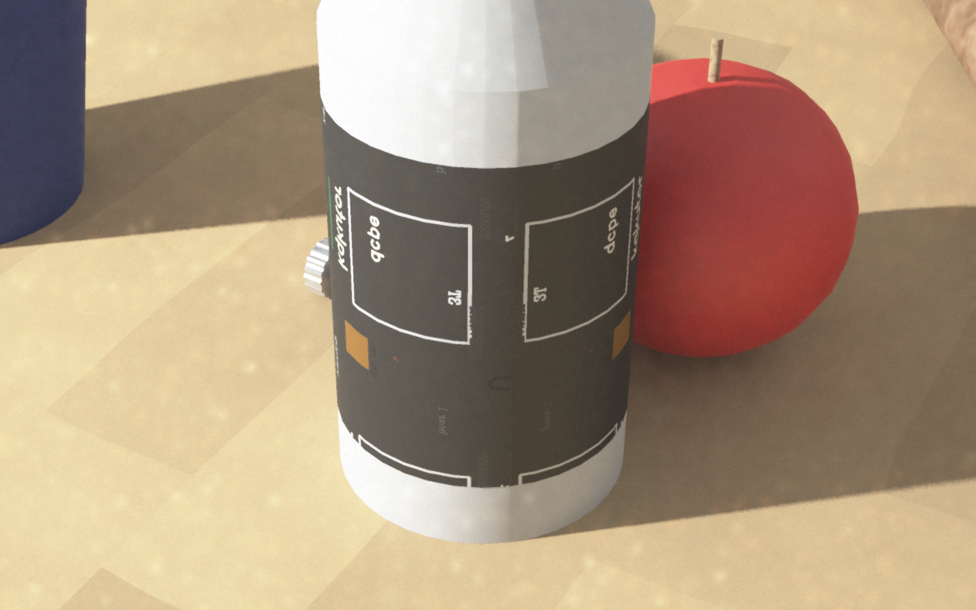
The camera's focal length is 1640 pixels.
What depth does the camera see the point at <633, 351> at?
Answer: About 38.4 centimetres.
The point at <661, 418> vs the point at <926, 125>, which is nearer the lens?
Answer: The point at <661, 418>.
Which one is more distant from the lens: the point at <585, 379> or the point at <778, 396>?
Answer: The point at <778, 396>.
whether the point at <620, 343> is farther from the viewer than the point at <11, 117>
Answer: No.
